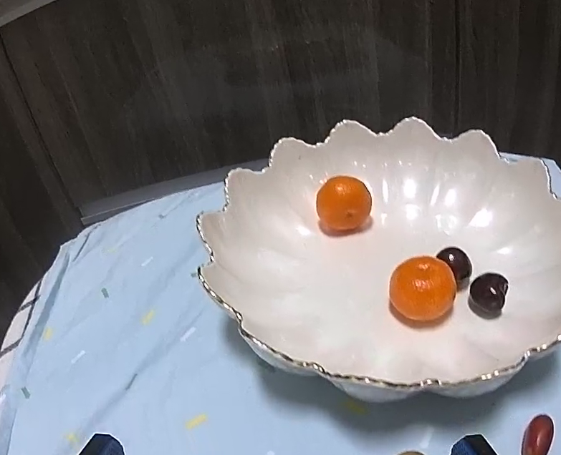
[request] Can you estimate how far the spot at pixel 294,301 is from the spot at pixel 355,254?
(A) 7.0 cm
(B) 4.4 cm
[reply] A
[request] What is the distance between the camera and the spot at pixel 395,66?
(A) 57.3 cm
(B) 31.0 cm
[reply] A
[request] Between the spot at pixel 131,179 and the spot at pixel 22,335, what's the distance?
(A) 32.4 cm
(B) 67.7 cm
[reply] A
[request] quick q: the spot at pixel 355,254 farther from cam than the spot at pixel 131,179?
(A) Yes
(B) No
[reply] B
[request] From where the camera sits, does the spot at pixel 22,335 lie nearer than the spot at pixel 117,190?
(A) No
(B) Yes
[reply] B
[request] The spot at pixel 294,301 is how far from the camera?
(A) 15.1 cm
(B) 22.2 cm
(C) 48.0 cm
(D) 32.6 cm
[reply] D
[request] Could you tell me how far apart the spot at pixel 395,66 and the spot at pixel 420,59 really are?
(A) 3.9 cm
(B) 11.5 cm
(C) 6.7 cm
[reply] A
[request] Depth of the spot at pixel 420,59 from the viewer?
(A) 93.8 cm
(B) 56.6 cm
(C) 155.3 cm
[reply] B
